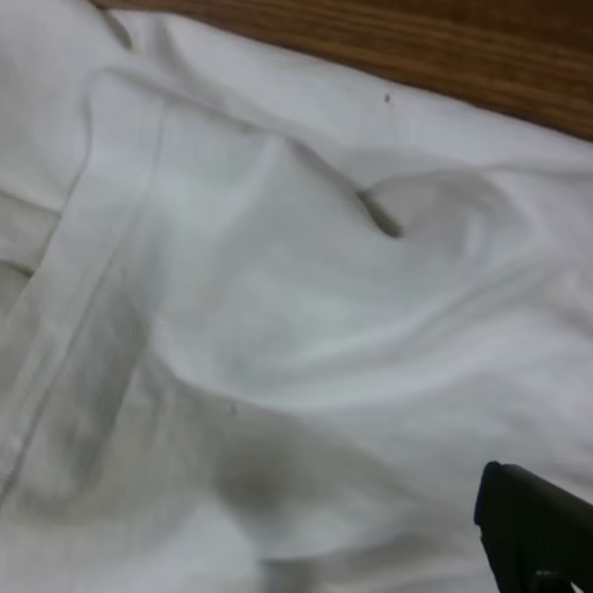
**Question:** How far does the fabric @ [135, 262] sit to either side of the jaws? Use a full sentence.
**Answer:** The left/right displacement of the fabric @ [135, 262] relative to the tool tip is 3.2 cm to the left.

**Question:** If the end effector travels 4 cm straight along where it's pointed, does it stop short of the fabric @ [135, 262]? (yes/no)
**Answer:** yes

